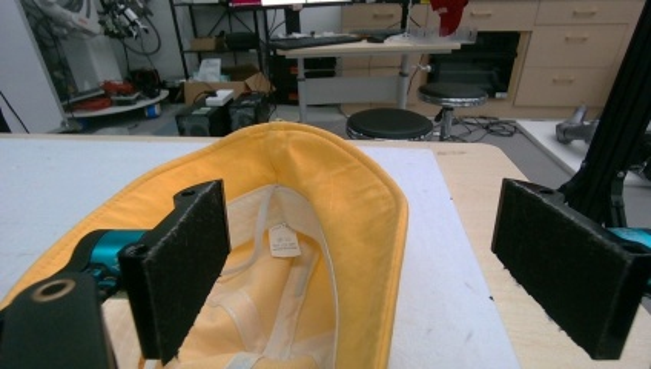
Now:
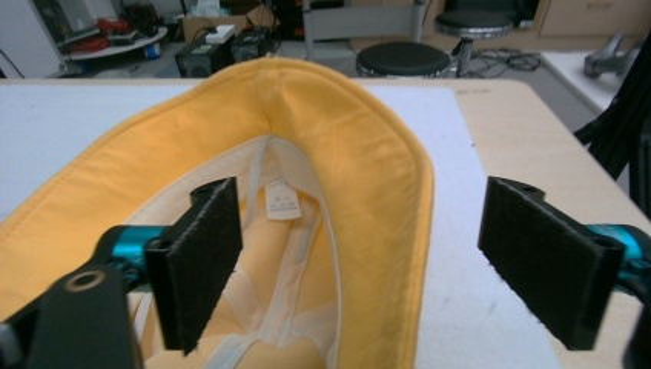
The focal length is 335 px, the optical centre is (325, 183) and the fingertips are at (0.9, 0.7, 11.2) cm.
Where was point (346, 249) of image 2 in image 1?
[342, 269]
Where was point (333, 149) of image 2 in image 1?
[331, 194]
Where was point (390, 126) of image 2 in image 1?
[376, 176]
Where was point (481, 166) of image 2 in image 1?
[458, 217]
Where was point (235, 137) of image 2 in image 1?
[246, 186]
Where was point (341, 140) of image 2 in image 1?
[337, 187]
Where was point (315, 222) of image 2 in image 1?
[313, 260]
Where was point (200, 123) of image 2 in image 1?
[215, 173]
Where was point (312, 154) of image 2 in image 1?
[313, 198]
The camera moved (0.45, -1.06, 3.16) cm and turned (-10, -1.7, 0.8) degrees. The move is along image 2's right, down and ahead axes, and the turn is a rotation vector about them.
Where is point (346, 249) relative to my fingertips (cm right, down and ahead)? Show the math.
Same point in image 1: (342, 269)
Lens distortion: small
Corrected for the turn = (342, 269) rotated by (10, 1.7, -0.8) degrees = (352, 209)
Shift in y = 209 - 249 = -40 px
Pixels from centre = 209 - 183 = 26 px
Depth = (focal length * move down - pixels from centre * move ahead) / shift = (335 * (-1.06) - 26 * 3.16) / (-40) = (-355.1 - 82.16) / (-40) = -437.26 / (-40) = 10.9 cm
Right of the camera = (x - centre x) * depth / focal length = (346 - 325) * 10.9 / 335 = 0.7 cm
Down from the camera = (y - centre y) * depth / focal length = (249 - 183) * 10.9 / 335 = 2.1 cm
Offset = (right, down, depth) - fingertips = (0.7, 2.1, 10.9) - (0.9, 0.7, 11.2) = (-0.2, 1.4, -0.3) cm
Is that point where the fingertips would close? maybe
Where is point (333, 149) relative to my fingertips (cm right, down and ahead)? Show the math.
Same point in image 1: (331, 194)
Lens distortion: small
Corrected for the turn = (331, 194) rotated by (10, 1.7, -0.8) degrees = (341, 135)
Shift in y = 135 - 149 = -14 px
Pixels from centre = 135 - 183 = -48 px
Depth = (focal length * move down - pixels from centre * move ahead) / shift = (335 * (-1.06) - (-48) * 3.16) / (-14) = (-355.1 - (-151.68)) / (-14) = -203.42 / (-14) = 14.5 cm
Right of the camera = (x - centre x) * depth / focal length = (333 - 325) * 14.5 / 335 = 0.3 cm
Down from the camera = (y - centre y) * depth / focal length = (149 - 183) * 14.5 / 335 = -1.5 cm
Offset = (right, down, depth) - fingertips = (0.3, -1.5, 14.5) - (0.9, 0.7, 11.2) = (-0.6, -2.2, 3.3) cm
Is that point where the fingertips would close? no
